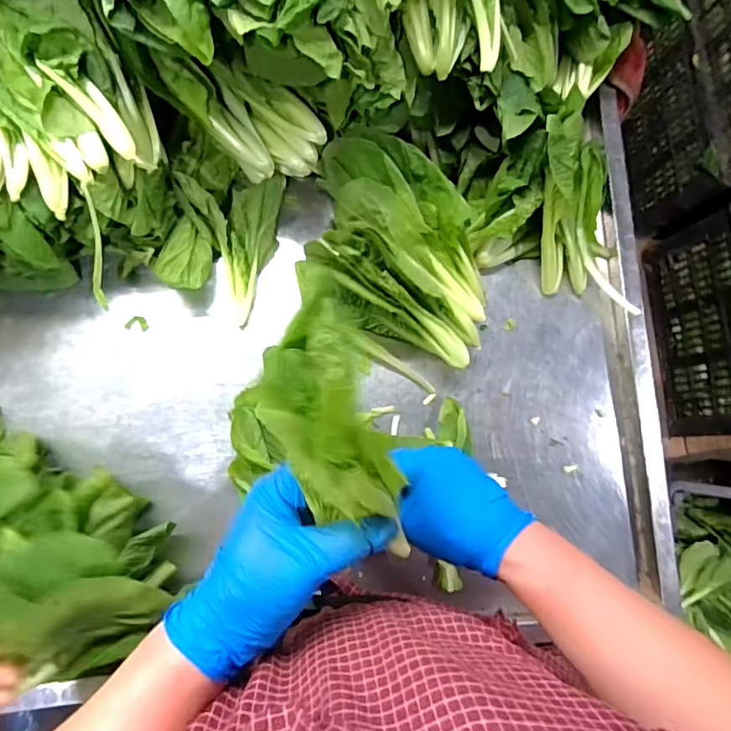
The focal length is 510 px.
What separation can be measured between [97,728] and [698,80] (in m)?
1.38

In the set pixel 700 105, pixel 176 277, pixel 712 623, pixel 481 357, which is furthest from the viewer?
pixel 700 105

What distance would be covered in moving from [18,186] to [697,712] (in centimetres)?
56.3

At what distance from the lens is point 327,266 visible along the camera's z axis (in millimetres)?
494

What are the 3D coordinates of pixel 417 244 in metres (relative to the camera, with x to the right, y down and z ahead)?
(0.048, -0.112, 0.474)

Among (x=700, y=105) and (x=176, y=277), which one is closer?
(x=176, y=277)

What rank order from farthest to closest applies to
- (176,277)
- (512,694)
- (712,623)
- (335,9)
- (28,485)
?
(712,623) → (176,277) → (28,485) → (335,9) → (512,694)

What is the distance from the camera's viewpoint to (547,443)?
51.1 centimetres

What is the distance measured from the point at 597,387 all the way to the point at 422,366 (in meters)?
0.18

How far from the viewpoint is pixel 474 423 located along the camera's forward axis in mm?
507

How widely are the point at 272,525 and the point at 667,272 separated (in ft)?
4.11

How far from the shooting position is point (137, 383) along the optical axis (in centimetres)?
47.9

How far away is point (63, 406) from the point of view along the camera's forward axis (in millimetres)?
471

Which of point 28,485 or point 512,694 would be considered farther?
point 28,485

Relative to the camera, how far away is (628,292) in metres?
0.52

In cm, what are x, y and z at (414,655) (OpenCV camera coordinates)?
(2.5, 14.8, 26.1)

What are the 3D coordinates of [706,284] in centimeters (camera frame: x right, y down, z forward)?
(74.6, -17.7, 112.1)

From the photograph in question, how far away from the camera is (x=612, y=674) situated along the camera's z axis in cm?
30.5

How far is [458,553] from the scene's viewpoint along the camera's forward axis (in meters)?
0.35

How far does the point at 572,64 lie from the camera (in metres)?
0.51

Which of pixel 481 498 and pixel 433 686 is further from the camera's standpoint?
pixel 481 498

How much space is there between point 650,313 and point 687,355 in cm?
14.0

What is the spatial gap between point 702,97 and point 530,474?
0.98m
